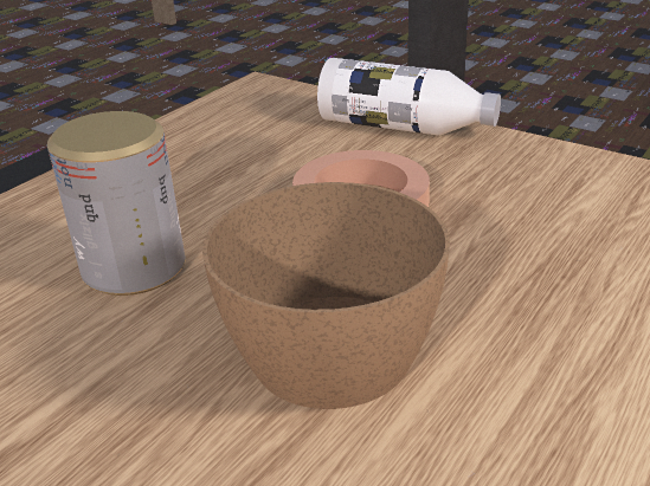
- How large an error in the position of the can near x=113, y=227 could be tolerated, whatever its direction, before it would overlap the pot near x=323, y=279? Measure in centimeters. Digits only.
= 7.2
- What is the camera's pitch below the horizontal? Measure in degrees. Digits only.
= 32
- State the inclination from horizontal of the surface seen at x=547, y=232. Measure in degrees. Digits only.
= 0
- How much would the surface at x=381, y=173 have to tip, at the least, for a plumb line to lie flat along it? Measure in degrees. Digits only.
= 0
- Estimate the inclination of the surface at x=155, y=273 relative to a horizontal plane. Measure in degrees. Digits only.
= 90
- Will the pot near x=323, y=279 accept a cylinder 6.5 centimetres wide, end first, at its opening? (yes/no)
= Yes.
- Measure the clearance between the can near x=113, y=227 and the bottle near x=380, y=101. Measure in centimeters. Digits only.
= 23.9
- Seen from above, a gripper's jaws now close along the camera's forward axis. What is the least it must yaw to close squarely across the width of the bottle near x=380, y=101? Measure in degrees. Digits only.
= 23
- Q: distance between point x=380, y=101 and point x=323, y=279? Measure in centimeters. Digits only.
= 27.4
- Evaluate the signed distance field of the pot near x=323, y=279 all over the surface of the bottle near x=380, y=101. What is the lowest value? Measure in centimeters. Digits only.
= 25.1
